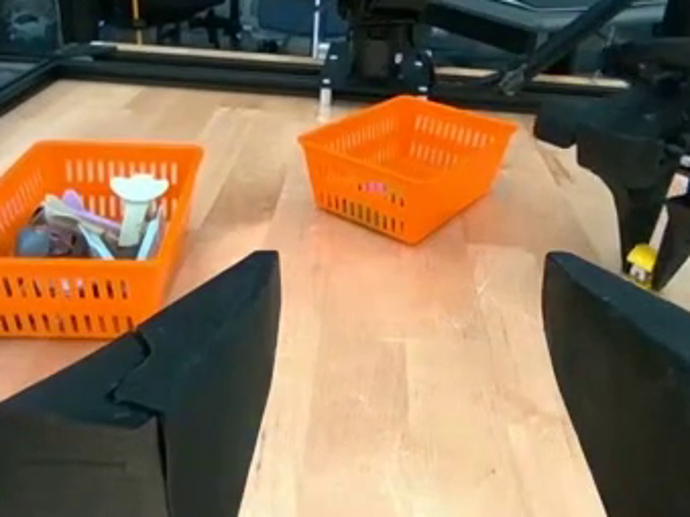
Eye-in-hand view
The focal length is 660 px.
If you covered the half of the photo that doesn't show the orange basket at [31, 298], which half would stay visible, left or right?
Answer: left
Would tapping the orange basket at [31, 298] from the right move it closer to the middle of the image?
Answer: no
